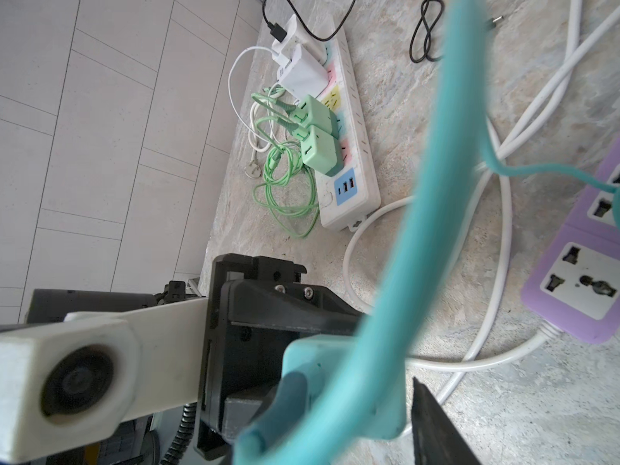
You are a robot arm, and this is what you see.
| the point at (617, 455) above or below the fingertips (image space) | below |
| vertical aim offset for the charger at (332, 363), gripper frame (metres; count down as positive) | -0.012 |
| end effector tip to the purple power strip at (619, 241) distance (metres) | 0.177 |
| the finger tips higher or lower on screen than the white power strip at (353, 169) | lower |
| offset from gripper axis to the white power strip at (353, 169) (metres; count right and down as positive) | (0.009, -0.028) |
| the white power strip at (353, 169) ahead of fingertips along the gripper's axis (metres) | 0.256 |
